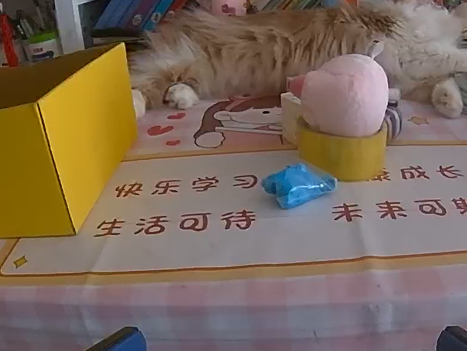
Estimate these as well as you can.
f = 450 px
The distance separating the cardboard box near (5, 152) and the plush near (344, 95) is roughly 277 millimetres.
The cardboard box near (5, 152) has a depth from the camera of 297 millimetres.
As for the plush near (344, 95) and the fluffy tan cat near (200, 57), the farther away is the fluffy tan cat.
To fit around the plush near (344, 95), the fingers should spread 80 millimetres.
